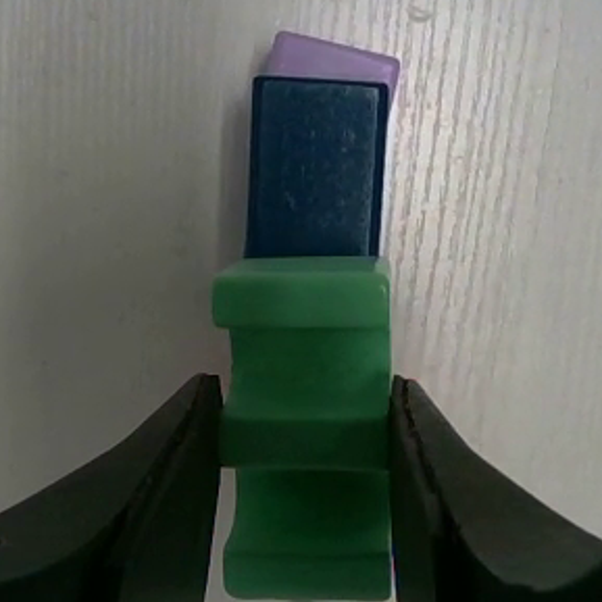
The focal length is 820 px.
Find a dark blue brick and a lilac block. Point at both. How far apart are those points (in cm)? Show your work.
Dark blue brick: at (321, 132), depth ≈ 17.7 cm
Lilac block: at (296, 55), depth ≈ 18.6 cm
Gap in the image plane ≈ 2.1 cm
Depth gap = 18.6 - 17.7 = 0.9 cm
Total distance = √(gap in the image plane² + depth gap²) = √(2.1² + 0.9²) = 2.3 cm
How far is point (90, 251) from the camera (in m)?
0.221
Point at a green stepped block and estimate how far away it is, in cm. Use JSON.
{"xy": [307, 319], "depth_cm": 14.1}
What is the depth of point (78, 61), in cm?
21.2
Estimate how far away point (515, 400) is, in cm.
23.7
